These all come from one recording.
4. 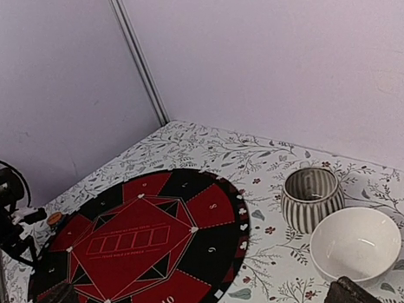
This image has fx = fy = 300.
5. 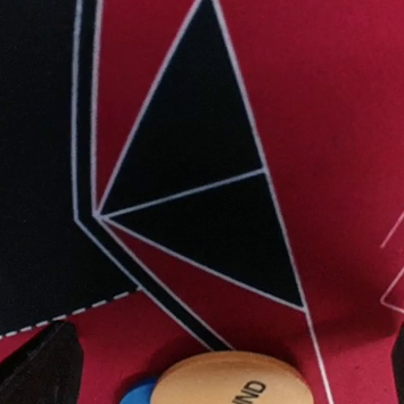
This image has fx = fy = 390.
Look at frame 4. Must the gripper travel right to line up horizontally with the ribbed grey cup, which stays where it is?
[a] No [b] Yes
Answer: b
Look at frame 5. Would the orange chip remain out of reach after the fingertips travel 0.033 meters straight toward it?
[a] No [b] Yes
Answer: a
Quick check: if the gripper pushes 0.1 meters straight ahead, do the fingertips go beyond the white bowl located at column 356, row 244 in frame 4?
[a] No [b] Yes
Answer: a
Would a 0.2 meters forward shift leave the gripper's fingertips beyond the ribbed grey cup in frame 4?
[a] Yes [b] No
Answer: b
